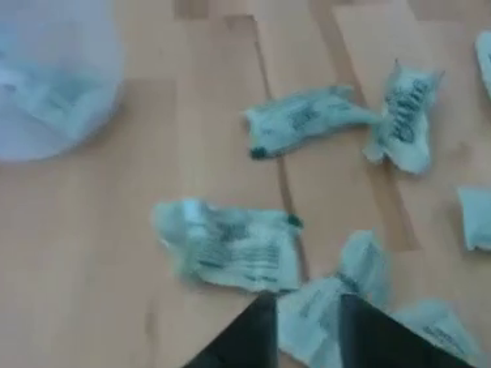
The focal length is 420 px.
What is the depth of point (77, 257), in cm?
15.5
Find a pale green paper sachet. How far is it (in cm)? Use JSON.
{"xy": [231, 243], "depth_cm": 15.3}
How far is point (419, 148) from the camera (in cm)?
17.5
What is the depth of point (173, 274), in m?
0.152
